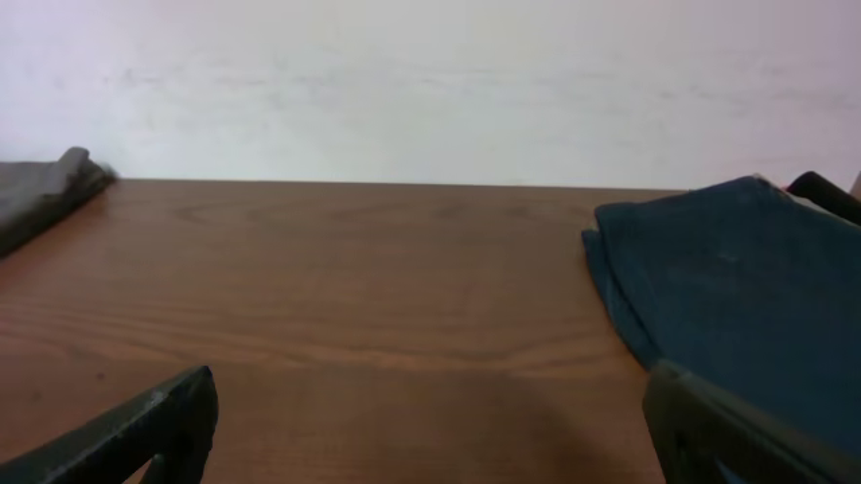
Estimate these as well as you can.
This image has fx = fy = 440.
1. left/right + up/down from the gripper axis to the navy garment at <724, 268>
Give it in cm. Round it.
right: 26cm, down: 11cm
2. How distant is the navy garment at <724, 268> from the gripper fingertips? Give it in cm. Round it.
~39cm
